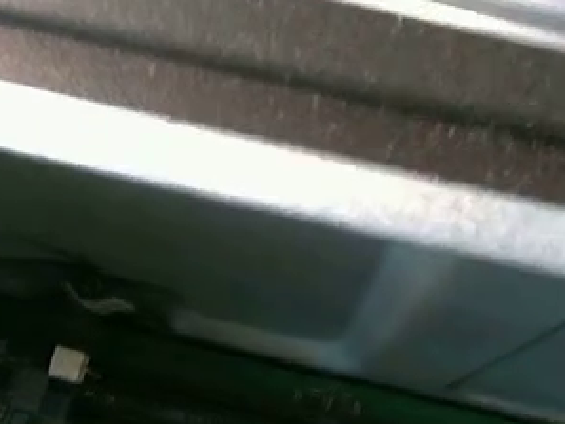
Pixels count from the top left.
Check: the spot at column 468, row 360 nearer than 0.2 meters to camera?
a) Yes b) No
a

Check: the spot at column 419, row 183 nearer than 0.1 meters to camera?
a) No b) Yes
b

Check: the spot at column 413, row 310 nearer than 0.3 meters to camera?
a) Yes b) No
a

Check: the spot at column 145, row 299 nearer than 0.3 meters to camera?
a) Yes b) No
a

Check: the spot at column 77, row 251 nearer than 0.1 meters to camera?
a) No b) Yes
a

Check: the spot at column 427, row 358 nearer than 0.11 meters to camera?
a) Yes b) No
b

